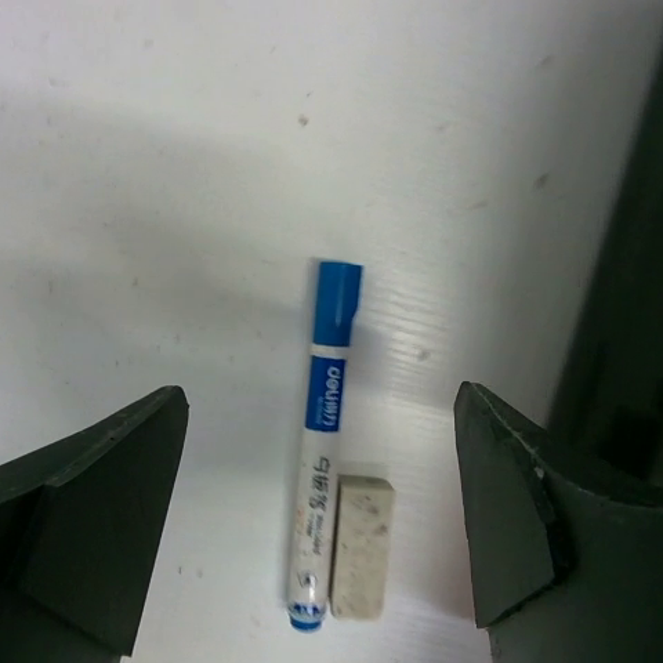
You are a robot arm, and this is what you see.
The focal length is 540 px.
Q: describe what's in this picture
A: A blue and white Deli marker lies next to a pale, scuffed rectangular block on a marked white surface, with the gripper's dark open jaws at the left and right edges.
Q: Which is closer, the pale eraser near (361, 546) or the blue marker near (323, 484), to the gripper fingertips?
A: The blue marker.
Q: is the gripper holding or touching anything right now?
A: No, the jaws are open and nothing is held between them.
